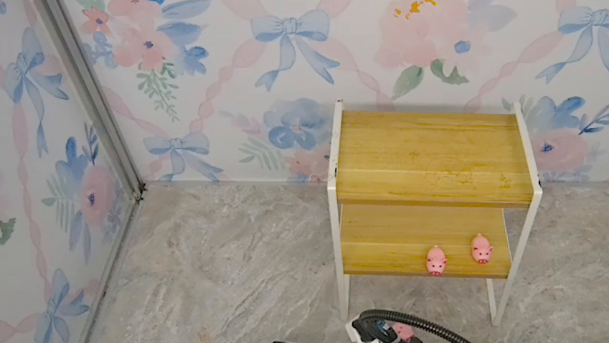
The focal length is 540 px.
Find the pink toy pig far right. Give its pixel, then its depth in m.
(482, 247), 0.884 m
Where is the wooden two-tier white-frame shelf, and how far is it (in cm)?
(417, 194), 75.9 cm
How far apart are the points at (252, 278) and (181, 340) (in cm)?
17.8
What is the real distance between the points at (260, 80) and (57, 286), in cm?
53.6
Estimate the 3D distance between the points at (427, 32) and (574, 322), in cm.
60.2
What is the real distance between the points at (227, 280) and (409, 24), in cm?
59.6
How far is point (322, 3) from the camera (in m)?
0.944
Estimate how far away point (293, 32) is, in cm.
98.1
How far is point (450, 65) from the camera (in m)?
1.034
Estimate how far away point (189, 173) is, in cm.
123.6
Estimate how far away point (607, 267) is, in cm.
108.4
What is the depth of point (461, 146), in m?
0.821
